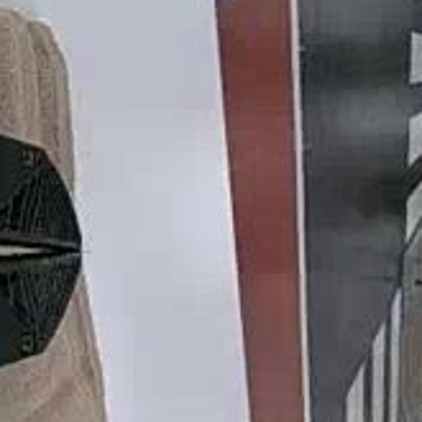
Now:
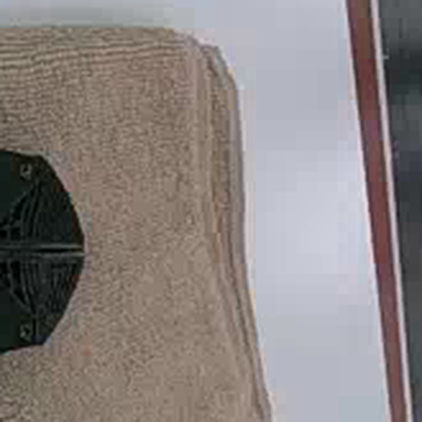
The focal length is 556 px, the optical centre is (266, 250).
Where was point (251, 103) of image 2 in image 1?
[102, 87]
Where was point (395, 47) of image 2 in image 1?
[312, 39]
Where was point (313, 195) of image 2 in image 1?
[170, 179]
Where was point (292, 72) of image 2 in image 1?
[151, 61]
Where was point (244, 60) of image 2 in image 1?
[95, 45]
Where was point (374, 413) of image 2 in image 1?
[231, 387]
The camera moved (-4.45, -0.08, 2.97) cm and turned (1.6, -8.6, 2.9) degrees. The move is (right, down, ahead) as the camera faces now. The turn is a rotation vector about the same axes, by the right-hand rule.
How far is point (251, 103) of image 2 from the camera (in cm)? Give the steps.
In image 1: (102, 87)
Lens distortion: small
Corrected for the turn = (102, 87) rotated by (-1.6, 8.6, -2.9) degrees = (183, 115)
Shift in x = 183 − 251 = -68 px
Pixels from centre = 183 − 266 = -83 px
Depth = (focal length × move right − pixels from centre × move ahead) / shift = (556 × (-4.45) − (-83) × 2.97) / (-68) = (-2474.2 − (-246.51)) / (-68) = -2227.69 / (-68) = 32.8 cm
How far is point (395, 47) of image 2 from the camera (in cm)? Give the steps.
In image 1: (312, 39)
Lens distortion: small
Corrected for the turn = (312, 39) rotated by (-1.6, 8.6, -2.9) degrees = (386, 48)
Shift in x = 386 − 395 = -9 px, too small to triangulate
Depth ≈ 305.3 cm
